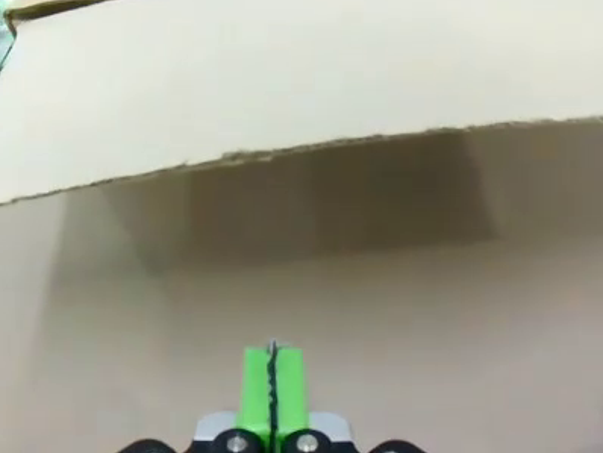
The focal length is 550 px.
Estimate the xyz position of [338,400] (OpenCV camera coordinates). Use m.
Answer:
(0.017, 0.074, 0.222)

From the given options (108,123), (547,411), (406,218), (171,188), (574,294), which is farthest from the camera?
(171,188)

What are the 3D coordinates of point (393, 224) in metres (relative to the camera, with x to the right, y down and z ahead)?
(0.047, -0.001, 0.274)

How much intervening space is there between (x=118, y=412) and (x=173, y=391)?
0.089 ft

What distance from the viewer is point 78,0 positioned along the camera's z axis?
247 millimetres

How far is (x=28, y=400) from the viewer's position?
22.8cm

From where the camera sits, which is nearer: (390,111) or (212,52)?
(390,111)

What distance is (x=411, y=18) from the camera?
205 mm

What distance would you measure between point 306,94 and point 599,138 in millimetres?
218

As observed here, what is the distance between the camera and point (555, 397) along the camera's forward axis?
0.212m

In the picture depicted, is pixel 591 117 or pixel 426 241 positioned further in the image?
pixel 426 241

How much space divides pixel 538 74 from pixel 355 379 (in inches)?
5.66

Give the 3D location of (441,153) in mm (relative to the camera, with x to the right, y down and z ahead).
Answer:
(80, -41, 300)

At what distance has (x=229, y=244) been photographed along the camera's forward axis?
0.275 m

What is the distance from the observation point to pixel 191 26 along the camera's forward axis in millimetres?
218

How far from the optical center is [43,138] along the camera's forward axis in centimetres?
18.6

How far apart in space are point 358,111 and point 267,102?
0.031m

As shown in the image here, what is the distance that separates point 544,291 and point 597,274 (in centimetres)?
3.3

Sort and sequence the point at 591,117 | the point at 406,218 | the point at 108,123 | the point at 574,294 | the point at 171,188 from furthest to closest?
the point at 171,188 > the point at 406,218 > the point at 574,294 > the point at 108,123 > the point at 591,117

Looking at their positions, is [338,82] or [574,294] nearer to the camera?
[338,82]

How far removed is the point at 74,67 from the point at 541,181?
24.6 cm

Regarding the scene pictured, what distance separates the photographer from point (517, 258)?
256 mm

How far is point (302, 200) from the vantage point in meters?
0.288
